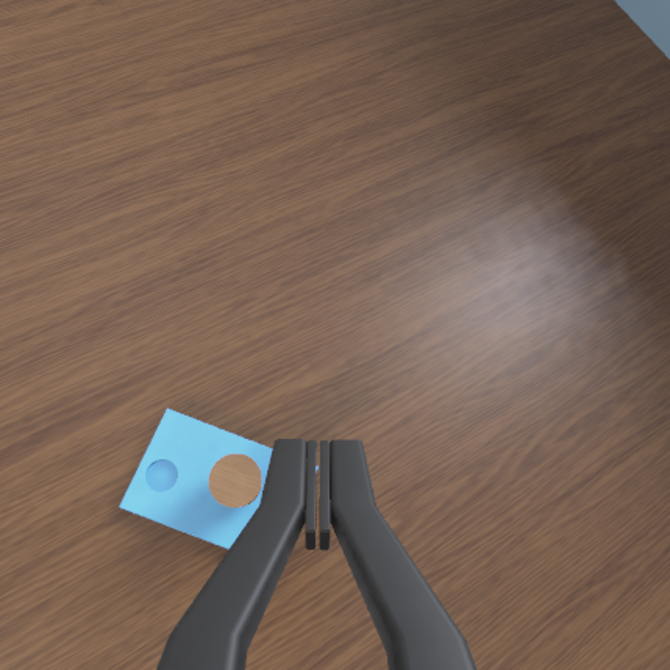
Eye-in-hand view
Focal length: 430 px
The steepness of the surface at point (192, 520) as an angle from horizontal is 0 deg.
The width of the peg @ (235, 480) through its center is 26 millimetres.
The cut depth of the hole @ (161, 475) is 4 millimetres.
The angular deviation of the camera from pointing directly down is 24 deg.
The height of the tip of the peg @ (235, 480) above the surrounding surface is 43 millimetres.
